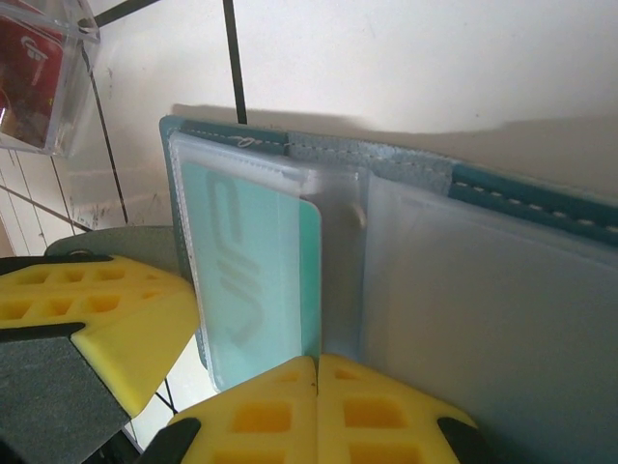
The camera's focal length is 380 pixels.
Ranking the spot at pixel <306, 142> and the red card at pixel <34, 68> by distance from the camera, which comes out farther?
The red card at pixel <34, 68>, it's more distant.
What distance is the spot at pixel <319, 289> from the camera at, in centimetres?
Maybe 8.1 cm.
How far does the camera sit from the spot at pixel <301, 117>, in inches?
I'd estimate 3.5 in.
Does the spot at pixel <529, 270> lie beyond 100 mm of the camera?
Nope.
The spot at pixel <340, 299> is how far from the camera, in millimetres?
Close to 84 mm.
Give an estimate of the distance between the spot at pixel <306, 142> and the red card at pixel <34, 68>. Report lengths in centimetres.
It's about 14.3 cm.
